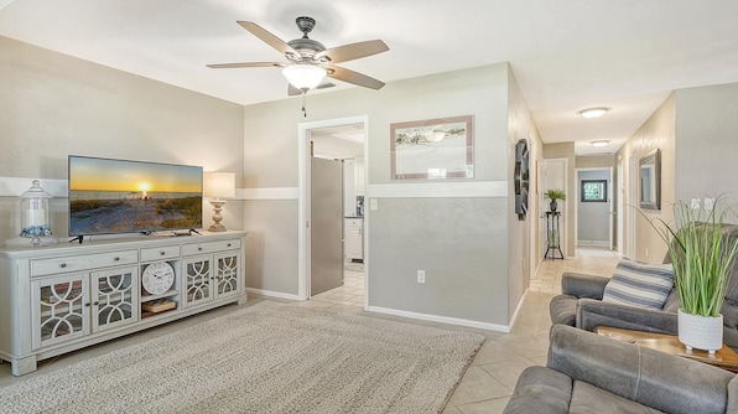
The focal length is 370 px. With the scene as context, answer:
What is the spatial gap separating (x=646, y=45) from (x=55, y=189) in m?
4.81

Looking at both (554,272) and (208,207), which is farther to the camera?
(554,272)

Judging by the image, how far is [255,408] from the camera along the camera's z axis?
2.04 metres

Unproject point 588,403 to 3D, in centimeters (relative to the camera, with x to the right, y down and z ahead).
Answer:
(75, 67, 124)

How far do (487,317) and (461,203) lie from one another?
1.05 metres

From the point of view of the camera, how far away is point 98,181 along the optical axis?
312 centimetres

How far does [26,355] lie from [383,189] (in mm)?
2984

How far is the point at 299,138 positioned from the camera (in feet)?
14.2

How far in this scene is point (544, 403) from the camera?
1231mm

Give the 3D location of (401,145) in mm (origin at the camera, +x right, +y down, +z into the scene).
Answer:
(327, -606, 3688)

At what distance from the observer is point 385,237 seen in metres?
3.80

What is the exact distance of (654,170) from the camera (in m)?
4.66

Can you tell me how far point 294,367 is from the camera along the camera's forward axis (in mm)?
2536

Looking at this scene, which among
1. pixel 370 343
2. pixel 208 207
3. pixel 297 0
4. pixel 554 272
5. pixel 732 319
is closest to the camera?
pixel 732 319

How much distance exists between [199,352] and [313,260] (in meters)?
1.88

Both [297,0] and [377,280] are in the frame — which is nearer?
[297,0]

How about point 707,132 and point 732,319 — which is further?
point 707,132

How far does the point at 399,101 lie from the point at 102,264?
9.51 feet

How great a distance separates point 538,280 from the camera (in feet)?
17.6

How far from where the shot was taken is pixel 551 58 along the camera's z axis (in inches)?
123

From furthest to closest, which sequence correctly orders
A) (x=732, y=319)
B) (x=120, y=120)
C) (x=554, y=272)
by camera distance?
(x=554, y=272) > (x=120, y=120) > (x=732, y=319)

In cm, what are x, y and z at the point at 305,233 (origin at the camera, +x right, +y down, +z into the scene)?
(-74, 31, 435)

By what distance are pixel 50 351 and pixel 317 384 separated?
1.94 m
